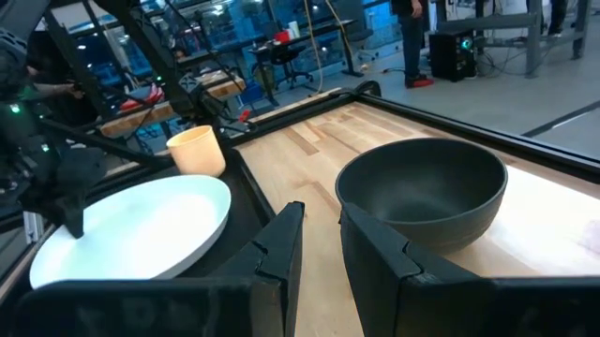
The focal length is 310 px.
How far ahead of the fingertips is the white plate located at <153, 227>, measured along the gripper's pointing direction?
roughly 321 millimeters
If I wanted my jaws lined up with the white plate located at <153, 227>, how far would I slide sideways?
241 millimeters left
